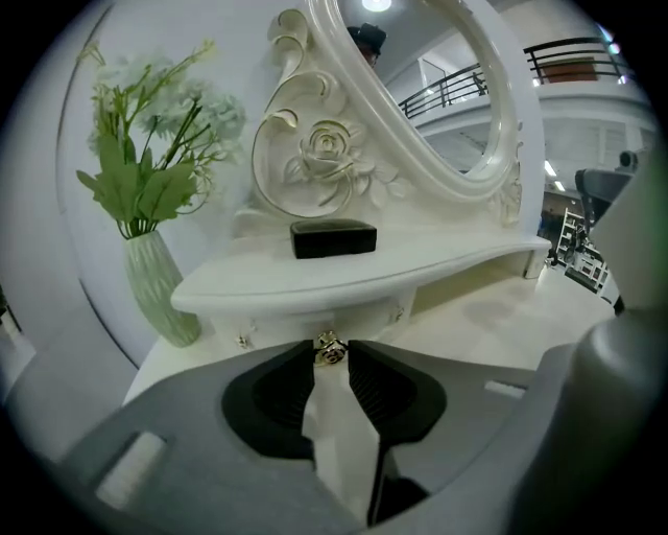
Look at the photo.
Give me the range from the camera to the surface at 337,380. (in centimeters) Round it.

Its depth is about 12cm.

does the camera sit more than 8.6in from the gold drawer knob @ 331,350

no

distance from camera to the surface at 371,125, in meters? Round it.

Approximately 0.15m.

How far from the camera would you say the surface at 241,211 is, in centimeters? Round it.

17cm.

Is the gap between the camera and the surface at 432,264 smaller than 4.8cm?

no

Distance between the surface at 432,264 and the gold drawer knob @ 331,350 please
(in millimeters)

My estimate is 92mm.

